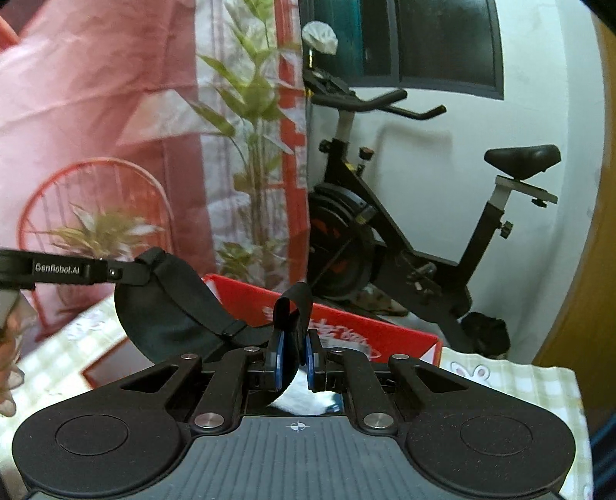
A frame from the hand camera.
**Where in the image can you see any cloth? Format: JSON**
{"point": [166, 307]}

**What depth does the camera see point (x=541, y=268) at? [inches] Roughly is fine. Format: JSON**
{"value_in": 32}

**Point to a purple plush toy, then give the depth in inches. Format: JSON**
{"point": null, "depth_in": null}

